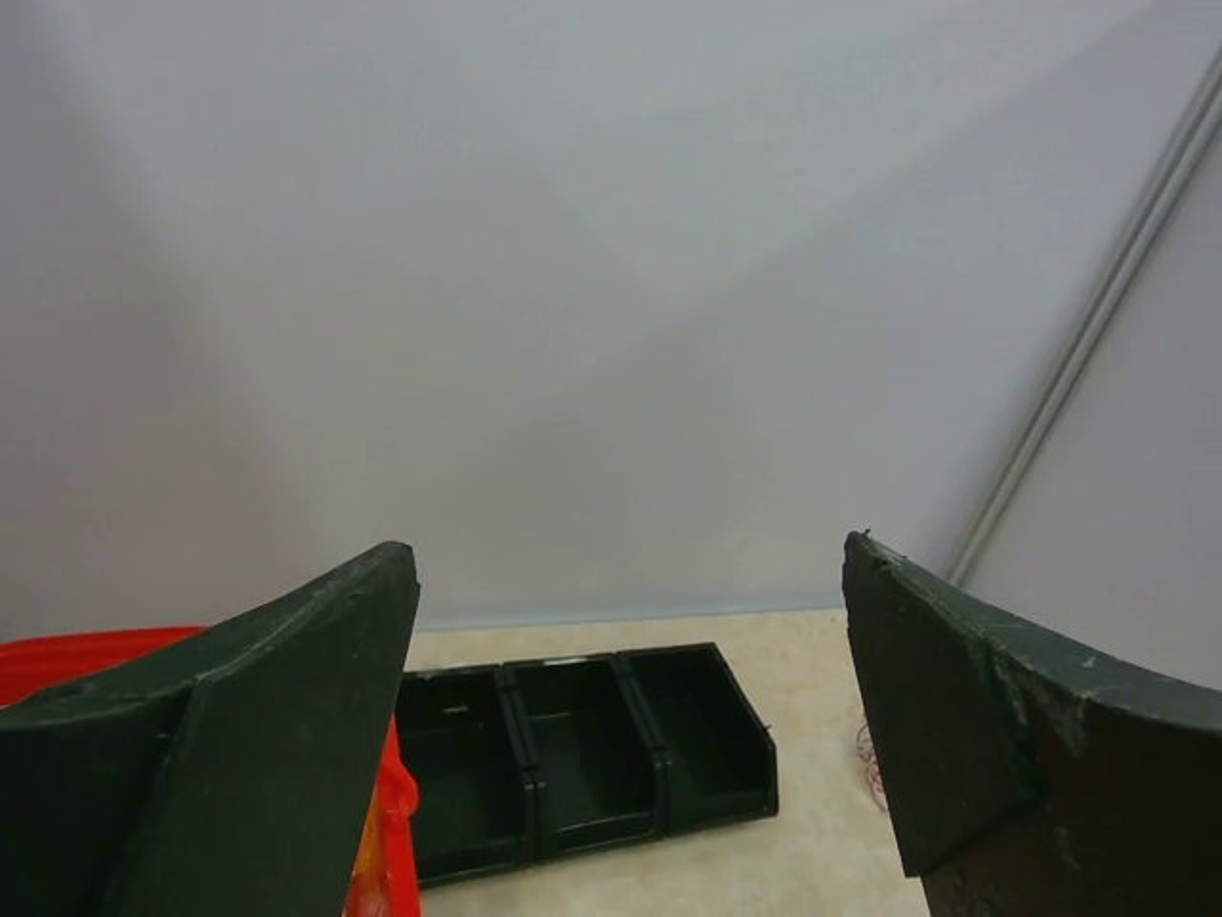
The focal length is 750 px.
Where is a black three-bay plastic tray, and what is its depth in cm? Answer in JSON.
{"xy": [638, 778], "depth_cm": 70.0}
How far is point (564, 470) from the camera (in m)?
0.823
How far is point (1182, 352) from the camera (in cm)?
84.4
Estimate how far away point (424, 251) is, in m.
0.653
